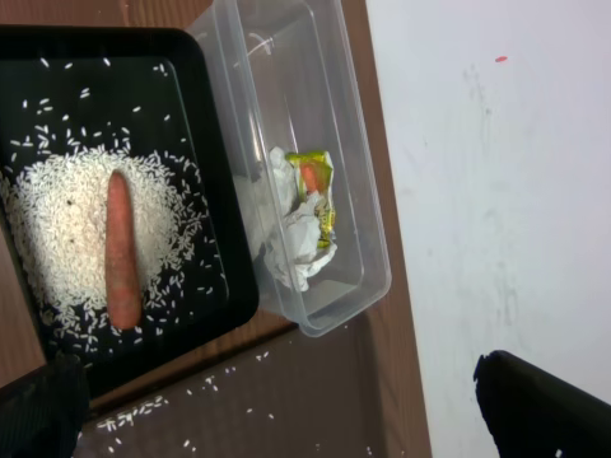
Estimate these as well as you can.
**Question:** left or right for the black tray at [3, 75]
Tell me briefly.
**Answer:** My answer: left.

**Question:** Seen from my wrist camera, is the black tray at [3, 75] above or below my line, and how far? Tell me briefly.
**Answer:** Just 4.1 cm up.

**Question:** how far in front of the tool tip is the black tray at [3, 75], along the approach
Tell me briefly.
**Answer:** Around 25.0 cm to go.

